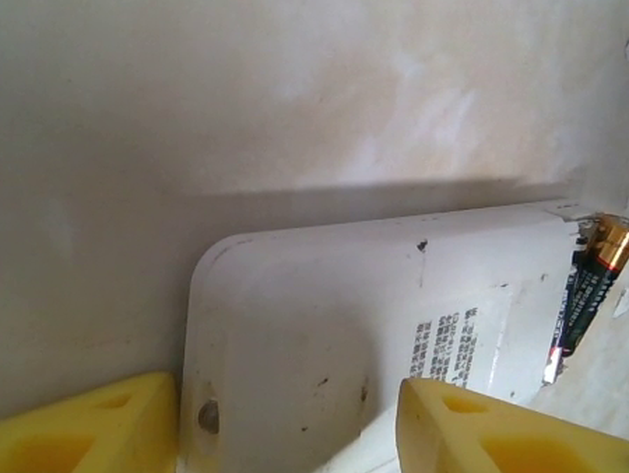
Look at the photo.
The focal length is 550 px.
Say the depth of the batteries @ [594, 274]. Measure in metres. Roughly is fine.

~0.15 m

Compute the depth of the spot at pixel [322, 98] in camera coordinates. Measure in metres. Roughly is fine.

~0.10 m

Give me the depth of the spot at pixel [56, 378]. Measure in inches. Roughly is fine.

~3 in

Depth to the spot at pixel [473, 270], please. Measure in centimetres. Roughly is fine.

~11 cm

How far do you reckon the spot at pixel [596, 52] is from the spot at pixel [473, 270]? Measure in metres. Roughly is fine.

~0.08 m

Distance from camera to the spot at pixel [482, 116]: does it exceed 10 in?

No

